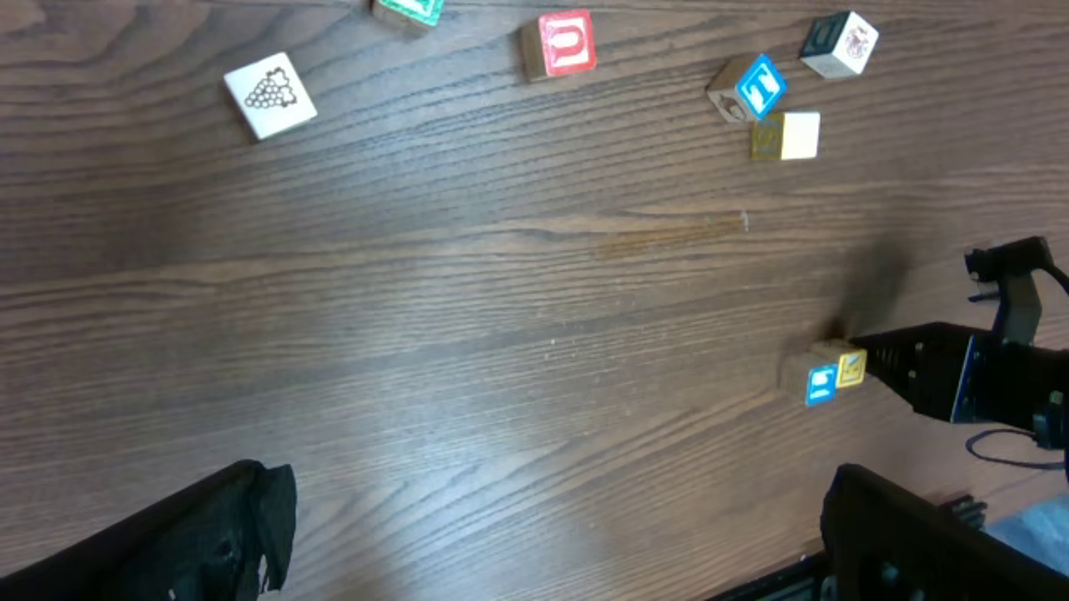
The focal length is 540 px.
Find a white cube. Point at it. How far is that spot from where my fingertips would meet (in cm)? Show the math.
Where the fingertips would meet: at (531, 493), depth ≈ 9.5 cm
White cube: at (841, 42), depth ≈ 35.2 cm
Forward = object depth − fingertip depth = 35.2 − 9.5 = 25.7 cm
Right of the fingertips ≈ 20.1 cm
Down from the fingertips ≈ -20.4 cm
Distance = √(forward² + right² + down²) = √(25.7² + 20.1² + (-20.4)²) = 38.5 cm
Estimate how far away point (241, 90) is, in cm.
24.4
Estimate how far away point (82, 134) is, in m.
0.251
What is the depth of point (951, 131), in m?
0.456
